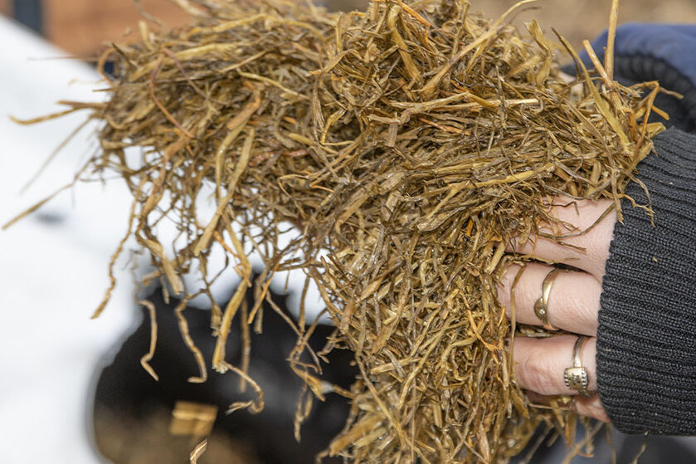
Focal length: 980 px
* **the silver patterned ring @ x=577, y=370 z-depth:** 33.8 cm
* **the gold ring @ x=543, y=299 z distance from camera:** 33.7 cm
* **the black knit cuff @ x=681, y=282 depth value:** 32.0 cm
